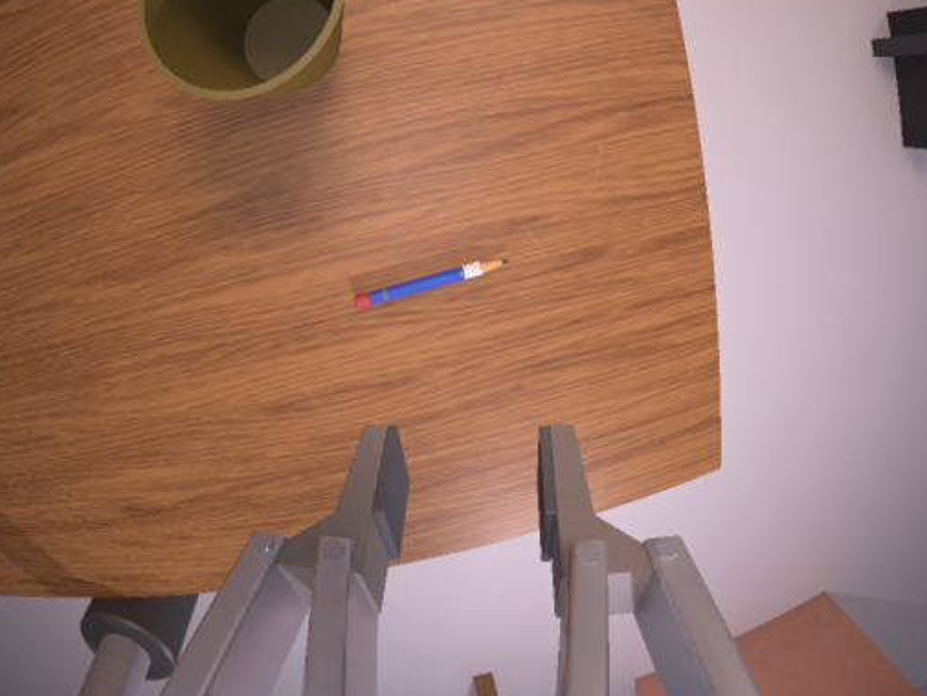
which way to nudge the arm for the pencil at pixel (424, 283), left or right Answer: The answer is left.
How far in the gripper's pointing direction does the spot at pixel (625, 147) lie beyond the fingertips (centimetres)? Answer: Approximately 21 centimetres.
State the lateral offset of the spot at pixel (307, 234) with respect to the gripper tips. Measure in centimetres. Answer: Should be 10 centimetres left.
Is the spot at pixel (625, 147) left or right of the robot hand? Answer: It's right for the spot at pixel (625, 147).
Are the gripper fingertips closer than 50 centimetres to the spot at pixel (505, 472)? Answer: yep
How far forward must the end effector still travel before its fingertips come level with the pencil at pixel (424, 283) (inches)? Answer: About 6 inches.
